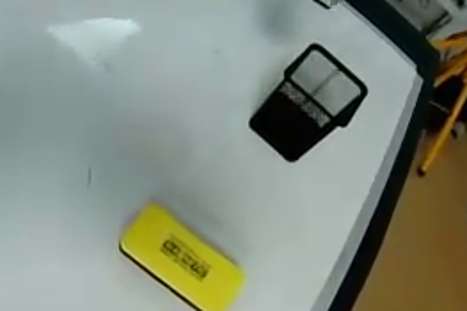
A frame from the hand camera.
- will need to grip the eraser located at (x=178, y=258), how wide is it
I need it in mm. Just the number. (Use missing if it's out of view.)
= 51
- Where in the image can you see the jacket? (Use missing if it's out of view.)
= missing
